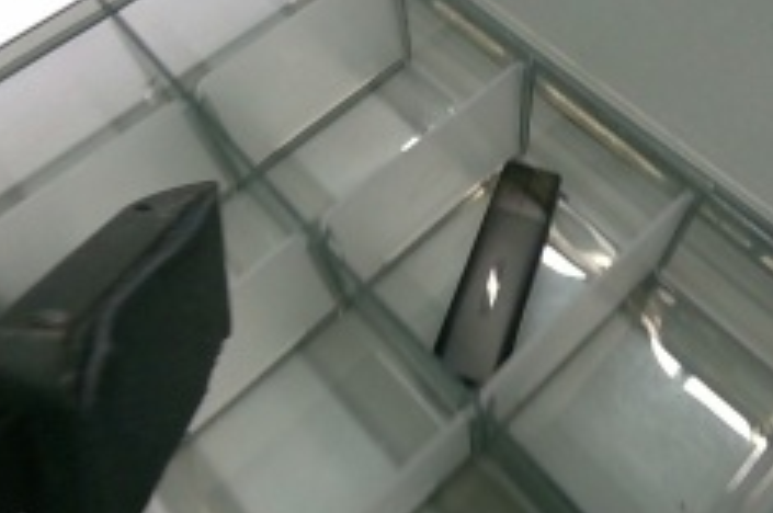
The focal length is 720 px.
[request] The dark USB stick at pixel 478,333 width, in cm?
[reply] 1.6 cm
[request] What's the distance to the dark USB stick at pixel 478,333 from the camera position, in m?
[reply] 0.169 m
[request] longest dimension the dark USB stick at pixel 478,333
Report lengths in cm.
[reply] 5.6 cm
